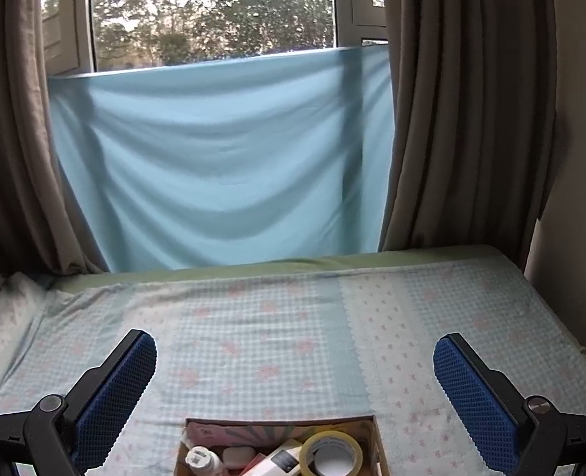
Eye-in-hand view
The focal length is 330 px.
How far from the small white case near (236, 458) is the small white bottle near (206, 465)? Measure in centimetres.

10cm

how far away is the small white bottle near (206, 465) from the camera in this shot
Measure in centimetres.

39cm

Give me the depth of the small white case near (236, 458). Measure in centimetres.

48cm

So how far away from us is the spot at (502, 391) in this picture? Measure in centimetres.

7cm

Is the bed near (286, 331) nearer to the camera than the spot at (380, 75), or the other way round?

the bed near (286, 331)

Please compute the straight-line distance between the spot at (541, 220) and the yellow tape roll near (331, 458). Measure in centimetres.

103cm

